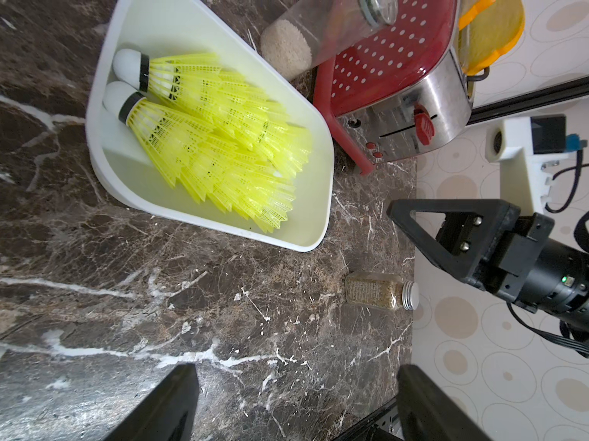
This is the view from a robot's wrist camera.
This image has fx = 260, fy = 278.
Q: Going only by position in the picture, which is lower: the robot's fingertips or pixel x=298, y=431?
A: Pixel x=298, y=431.
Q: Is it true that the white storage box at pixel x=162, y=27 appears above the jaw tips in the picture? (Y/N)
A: Y.
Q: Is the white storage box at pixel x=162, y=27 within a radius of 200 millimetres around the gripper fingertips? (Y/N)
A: N.
